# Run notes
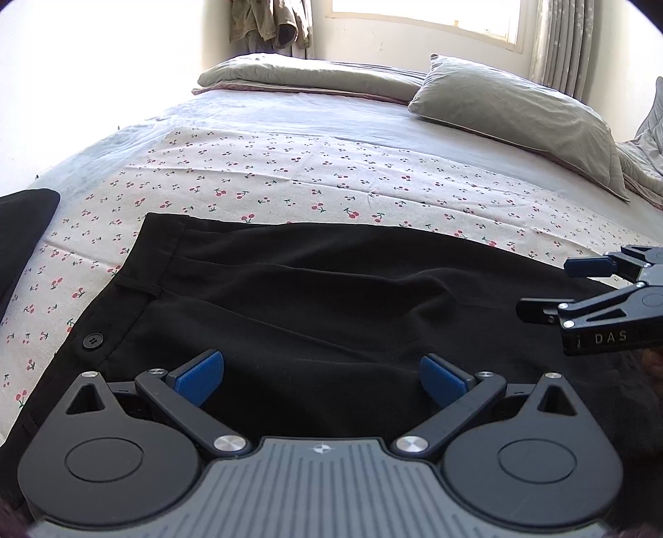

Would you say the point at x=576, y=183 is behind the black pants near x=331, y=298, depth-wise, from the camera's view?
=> Yep
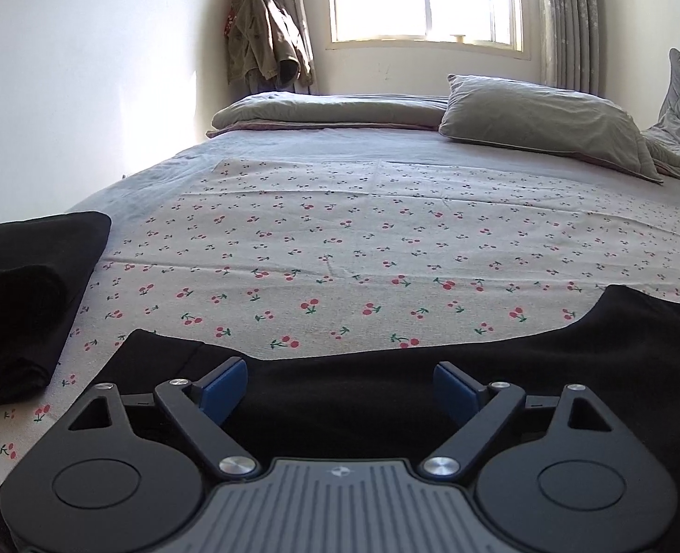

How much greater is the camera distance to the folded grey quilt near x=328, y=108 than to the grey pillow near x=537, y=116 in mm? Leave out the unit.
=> 296
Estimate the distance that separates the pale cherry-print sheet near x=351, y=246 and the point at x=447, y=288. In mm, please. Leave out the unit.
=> 111
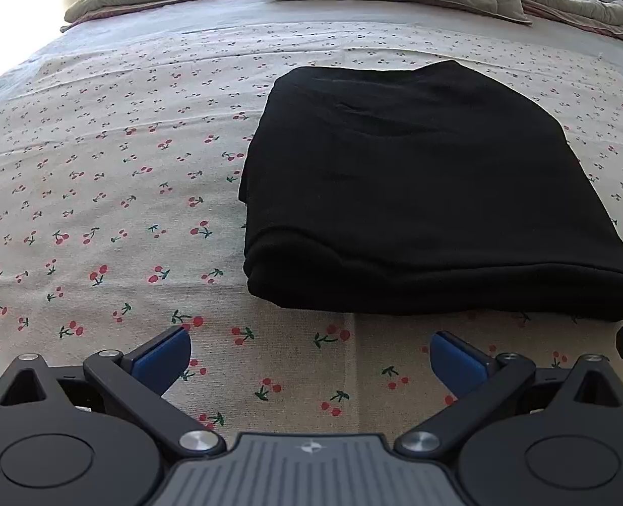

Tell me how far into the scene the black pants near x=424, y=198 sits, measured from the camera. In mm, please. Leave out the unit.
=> 206
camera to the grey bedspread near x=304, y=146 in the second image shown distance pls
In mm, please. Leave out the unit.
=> 799
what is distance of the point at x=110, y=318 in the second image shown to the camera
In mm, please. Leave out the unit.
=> 247
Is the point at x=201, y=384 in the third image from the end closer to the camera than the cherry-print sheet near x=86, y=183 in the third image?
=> Yep
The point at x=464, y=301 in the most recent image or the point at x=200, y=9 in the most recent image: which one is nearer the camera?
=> point at x=464, y=301 in the most recent image
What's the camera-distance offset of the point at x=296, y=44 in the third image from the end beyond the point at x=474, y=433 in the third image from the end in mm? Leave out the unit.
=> 1646
